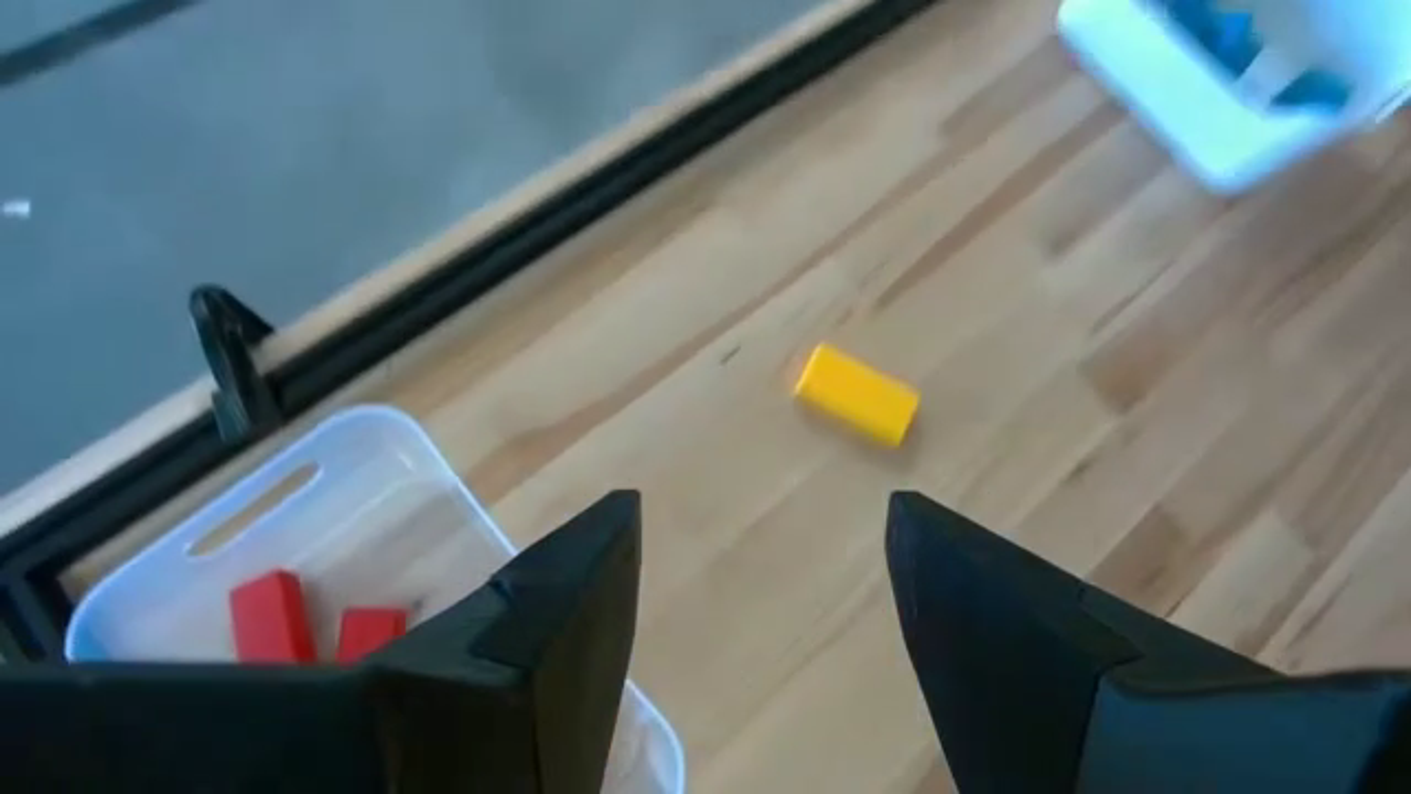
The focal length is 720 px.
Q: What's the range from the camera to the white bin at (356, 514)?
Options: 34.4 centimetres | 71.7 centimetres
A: 34.4 centimetres
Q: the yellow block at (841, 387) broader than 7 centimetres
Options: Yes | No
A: No
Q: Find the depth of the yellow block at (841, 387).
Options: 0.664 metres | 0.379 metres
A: 0.379 metres
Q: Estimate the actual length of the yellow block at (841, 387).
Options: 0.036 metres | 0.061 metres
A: 0.061 metres
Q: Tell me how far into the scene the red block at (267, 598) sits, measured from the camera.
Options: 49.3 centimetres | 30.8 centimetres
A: 30.8 centimetres
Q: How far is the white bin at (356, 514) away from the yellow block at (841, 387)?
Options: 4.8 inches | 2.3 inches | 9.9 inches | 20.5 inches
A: 9.9 inches
